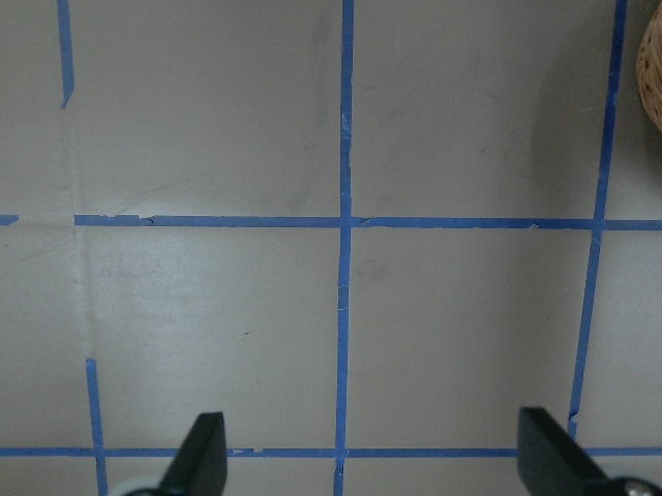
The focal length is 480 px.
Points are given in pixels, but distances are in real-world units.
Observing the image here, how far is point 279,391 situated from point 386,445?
0.124m

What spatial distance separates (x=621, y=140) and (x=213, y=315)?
1.347ft

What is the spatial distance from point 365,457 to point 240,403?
0.140m

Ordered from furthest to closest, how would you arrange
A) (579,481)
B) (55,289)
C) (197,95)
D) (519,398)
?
1. (519,398)
2. (55,289)
3. (197,95)
4. (579,481)

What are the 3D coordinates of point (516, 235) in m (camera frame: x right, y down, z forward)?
(0.172, -0.012, 0.451)

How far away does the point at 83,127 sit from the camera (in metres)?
0.425

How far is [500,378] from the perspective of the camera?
1.573ft

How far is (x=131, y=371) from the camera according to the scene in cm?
47.2

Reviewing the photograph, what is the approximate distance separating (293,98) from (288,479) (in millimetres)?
380

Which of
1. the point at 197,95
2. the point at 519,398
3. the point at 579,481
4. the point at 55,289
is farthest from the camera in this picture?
the point at 519,398

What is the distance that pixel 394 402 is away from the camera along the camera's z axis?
0.482 m

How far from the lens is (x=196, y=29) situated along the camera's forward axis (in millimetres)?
410

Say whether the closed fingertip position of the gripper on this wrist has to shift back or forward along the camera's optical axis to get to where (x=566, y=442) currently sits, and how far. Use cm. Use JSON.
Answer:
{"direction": "back", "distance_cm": 3.9}

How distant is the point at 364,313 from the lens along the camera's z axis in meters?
0.464

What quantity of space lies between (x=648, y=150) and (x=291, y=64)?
0.332 meters

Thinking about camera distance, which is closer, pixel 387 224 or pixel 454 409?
pixel 387 224

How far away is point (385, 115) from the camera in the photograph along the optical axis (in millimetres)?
427

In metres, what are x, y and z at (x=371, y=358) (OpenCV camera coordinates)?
(0.038, 0.108, 0.473)

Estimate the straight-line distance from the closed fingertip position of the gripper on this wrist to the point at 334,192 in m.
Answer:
0.300

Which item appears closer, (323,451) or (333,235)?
(333,235)

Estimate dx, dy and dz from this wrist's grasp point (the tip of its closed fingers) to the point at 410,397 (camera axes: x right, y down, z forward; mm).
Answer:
(65, 92, 322)

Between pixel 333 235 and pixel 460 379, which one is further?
pixel 460 379

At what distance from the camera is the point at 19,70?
0.415 meters

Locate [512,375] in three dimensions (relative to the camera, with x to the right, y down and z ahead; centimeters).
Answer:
(17.9, 12.7, 47.9)

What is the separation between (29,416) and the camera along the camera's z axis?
0.479 meters

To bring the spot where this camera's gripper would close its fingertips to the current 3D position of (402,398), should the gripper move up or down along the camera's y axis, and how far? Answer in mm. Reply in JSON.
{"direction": "down", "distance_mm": 93}

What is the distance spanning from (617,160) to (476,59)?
0.526 ft
